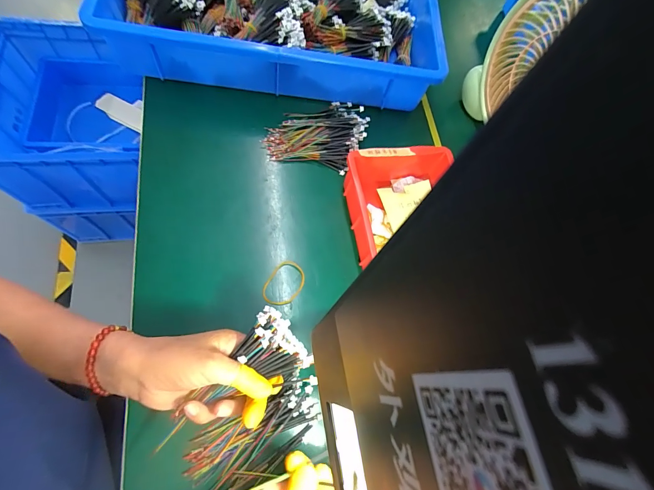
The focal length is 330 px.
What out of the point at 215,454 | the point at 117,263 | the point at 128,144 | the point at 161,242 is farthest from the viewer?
the point at 117,263

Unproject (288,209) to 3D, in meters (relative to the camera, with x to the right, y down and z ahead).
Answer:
(-0.050, -0.044, 0.418)

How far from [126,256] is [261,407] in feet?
3.316

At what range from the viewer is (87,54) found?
2.749 feet

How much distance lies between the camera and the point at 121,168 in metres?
0.759

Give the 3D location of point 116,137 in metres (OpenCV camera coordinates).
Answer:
(-0.534, -0.272, 0.842)

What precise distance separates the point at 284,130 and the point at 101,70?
744mm

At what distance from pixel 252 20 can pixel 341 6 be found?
5.49 inches

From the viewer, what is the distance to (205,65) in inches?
16.74

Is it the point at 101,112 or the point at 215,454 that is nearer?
the point at 215,454

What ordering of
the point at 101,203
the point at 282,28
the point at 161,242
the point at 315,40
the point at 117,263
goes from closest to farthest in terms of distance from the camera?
the point at 161,242, the point at 282,28, the point at 315,40, the point at 101,203, the point at 117,263

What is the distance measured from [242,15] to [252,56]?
13.3 cm

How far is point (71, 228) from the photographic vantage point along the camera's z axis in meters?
1.009

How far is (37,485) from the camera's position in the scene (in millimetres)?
208

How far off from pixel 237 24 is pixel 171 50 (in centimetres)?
11.6

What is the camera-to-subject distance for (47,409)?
0.230m

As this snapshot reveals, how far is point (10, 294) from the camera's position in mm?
301

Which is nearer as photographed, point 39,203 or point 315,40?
point 315,40

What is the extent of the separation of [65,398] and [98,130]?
2.901 ft

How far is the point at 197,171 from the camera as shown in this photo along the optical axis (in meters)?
0.422

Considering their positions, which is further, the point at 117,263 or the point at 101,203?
the point at 117,263

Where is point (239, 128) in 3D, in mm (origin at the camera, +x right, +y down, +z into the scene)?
(-122, -160, 455)

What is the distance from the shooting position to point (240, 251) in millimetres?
384
